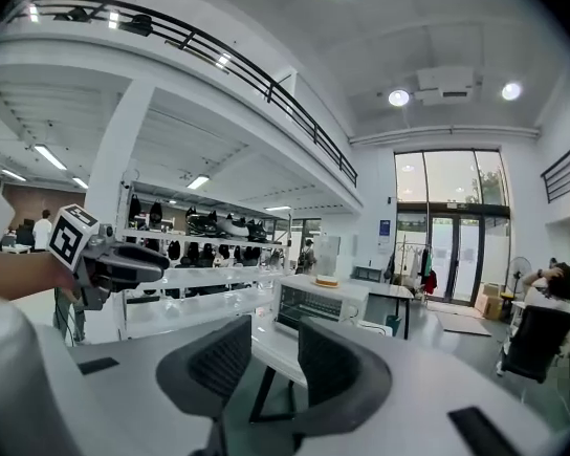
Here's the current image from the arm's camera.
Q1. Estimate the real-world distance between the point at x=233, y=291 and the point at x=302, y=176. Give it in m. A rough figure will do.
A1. 2.21

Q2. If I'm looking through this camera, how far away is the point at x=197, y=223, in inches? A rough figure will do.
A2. 56

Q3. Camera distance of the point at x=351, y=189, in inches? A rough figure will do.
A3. 142

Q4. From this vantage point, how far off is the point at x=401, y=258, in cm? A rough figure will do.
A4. 372

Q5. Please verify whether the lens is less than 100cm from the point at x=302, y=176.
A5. no

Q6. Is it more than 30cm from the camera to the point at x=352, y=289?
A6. yes

